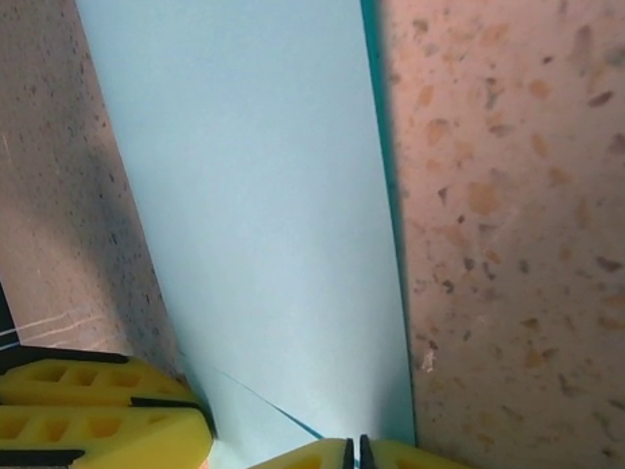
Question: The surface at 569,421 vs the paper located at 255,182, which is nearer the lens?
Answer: surface at 569,421

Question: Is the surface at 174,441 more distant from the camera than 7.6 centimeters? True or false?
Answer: True

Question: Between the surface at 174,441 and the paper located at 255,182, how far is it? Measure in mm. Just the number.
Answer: 86

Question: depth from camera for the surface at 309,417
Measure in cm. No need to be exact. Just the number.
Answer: 11

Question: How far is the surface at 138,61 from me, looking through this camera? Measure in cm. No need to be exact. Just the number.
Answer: 14

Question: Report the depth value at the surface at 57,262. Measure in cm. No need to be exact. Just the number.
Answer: 31

